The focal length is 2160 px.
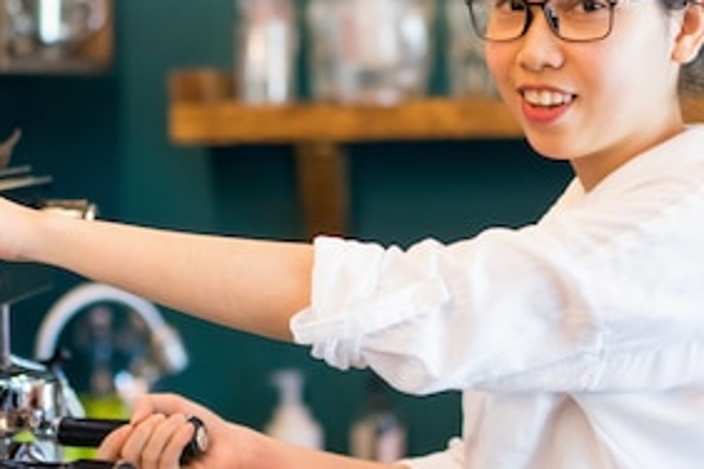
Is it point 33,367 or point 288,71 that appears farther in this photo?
point 288,71

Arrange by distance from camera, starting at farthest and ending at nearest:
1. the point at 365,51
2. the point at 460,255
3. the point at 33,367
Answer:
the point at 365,51
the point at 33,367
the point at 460,255

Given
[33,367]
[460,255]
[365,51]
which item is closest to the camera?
[460,255]

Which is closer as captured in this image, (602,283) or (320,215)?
(602,283)

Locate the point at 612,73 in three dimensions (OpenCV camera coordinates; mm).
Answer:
(199, -123, 1669)

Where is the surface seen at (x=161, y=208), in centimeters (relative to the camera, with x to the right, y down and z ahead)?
(-31, -4, 354)

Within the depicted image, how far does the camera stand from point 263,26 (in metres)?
3.32

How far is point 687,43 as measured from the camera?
1735 millimetres

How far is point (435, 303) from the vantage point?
147 cm

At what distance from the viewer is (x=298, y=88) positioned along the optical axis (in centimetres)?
348

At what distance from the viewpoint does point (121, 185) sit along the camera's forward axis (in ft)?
11.6

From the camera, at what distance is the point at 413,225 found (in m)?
3.44

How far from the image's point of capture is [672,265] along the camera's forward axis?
5.11 ft

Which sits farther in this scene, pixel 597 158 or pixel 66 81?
pixel 66 81

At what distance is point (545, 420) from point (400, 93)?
164cm

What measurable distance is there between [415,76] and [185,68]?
43cm

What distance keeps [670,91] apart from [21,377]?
58 cm

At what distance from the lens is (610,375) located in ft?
5.14

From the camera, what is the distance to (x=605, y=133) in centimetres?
169

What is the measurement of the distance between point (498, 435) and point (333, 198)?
169cm

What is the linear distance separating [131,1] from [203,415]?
1877mm

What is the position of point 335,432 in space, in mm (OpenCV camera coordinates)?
(-26, 322, 3495)

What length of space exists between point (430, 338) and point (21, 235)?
0.29 m
